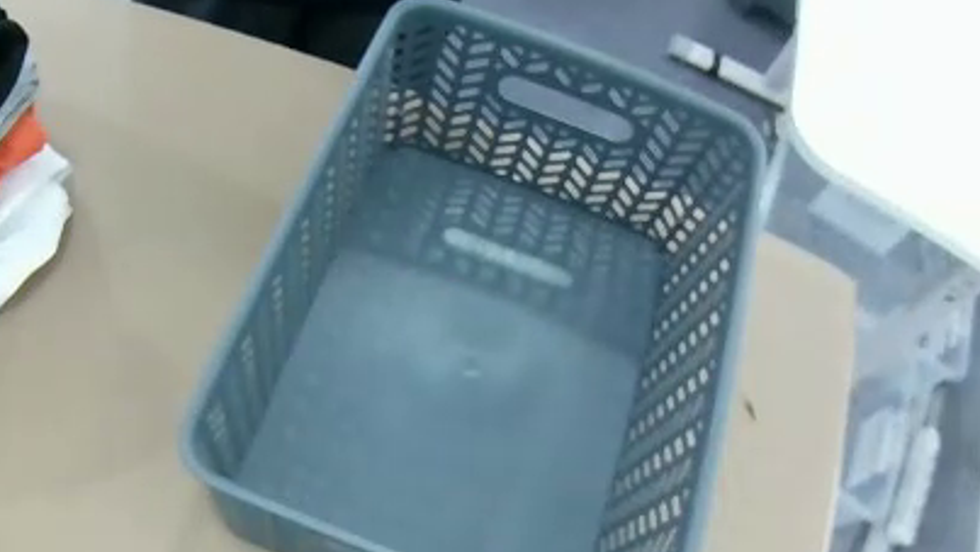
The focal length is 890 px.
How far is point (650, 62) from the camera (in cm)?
182.4
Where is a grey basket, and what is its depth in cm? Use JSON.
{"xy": [460, 402], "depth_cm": 50.4}
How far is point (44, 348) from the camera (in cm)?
49.4
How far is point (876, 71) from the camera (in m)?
0.688
